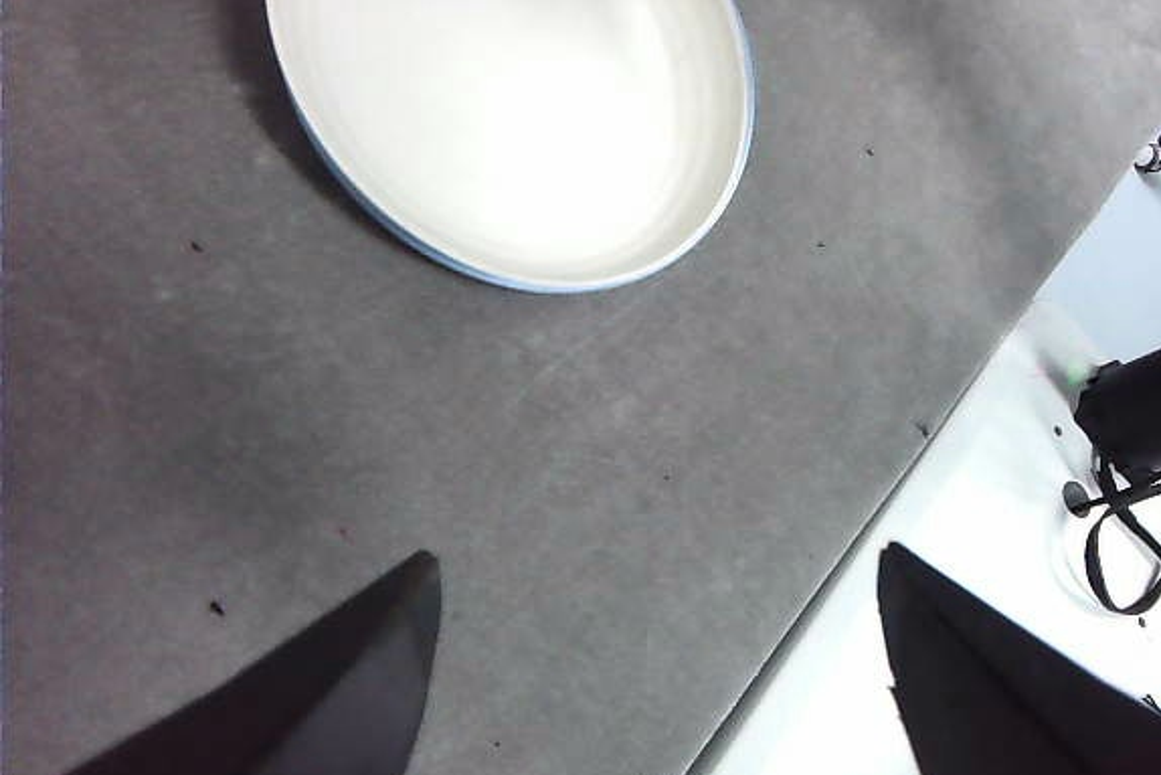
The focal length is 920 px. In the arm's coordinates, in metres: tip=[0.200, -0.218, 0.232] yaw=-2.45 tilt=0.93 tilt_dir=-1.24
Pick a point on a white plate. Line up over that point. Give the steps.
White plate: at (522, 88)
Where the gripper would land: (379, 733)
Error right in the picture ≈ 0.021 m
Error up in the picture ≈ 0.264 m
Picture right, in the arm's axes = (cos(yaw), sin(yaw)) = (cos(-2.45), sin(-2.45)) = (-0.770, -0.638)
Picture up, in the arm's axes = (-sin(yaw), cos(yaw)) = (0.638, -0.770)
Move = error right × picture right + error up × picture up = 0.021 × (-0.770, -0.638) + 0.264 × (0.638, -0.770) = (0.152, -0.217) m
Target = tip + move = (0.200, -0.218) + (0.152, -0.217) = (0.352, -0.435) m
Length of the move = √(0.152² + (-0.217)²) = 0.265 m
Already lined up (within 0.02 m)? 0.265 ≥ 0.02, so no
